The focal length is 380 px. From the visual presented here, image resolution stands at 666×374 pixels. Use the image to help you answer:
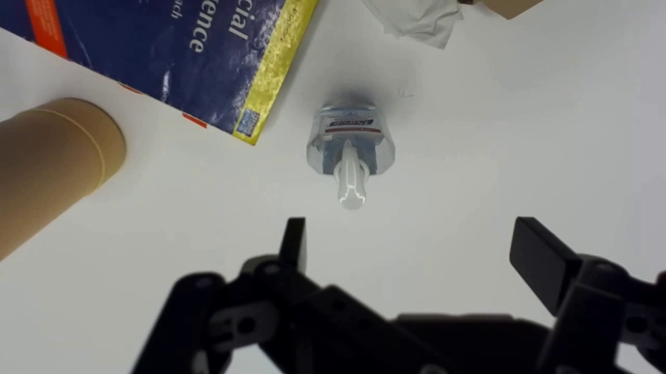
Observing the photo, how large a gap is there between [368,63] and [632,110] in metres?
0.27

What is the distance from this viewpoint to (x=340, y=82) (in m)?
0.37

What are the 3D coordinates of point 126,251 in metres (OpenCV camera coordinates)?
(-0.258, 0.078, 0.470)

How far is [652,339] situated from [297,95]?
32.7 cm

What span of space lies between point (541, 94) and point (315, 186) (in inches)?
9.75

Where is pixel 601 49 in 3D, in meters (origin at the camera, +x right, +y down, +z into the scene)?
(0.246, -0.129, 0.355)

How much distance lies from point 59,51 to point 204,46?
125mm

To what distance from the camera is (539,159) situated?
1.328ft

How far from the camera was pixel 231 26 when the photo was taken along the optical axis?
0.31m

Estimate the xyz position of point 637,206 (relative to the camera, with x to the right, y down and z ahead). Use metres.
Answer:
(0.337, 0.021, 0.427)

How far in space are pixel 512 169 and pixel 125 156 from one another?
0.42 metres

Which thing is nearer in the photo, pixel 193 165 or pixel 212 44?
pixel 212 44

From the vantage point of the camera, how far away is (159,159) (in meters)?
0.41

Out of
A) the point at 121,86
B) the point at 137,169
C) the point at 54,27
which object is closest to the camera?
the point at 54,27

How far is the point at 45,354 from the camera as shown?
1.822ft

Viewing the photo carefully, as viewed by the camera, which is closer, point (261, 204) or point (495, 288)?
point (261, 204)

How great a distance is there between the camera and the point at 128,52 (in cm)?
32.3

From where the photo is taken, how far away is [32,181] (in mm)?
299

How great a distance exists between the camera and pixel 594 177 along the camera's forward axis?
1.351 ft

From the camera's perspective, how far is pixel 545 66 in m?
0.36

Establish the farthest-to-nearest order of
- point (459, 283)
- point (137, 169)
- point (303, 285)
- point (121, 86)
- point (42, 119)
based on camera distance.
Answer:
point (459, 283), point (137, 169), point (121, 86), point (42, 119), point (303, 285)

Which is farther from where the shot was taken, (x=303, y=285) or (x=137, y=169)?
(x=137, y=169)

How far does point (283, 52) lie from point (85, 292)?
0.42 metres
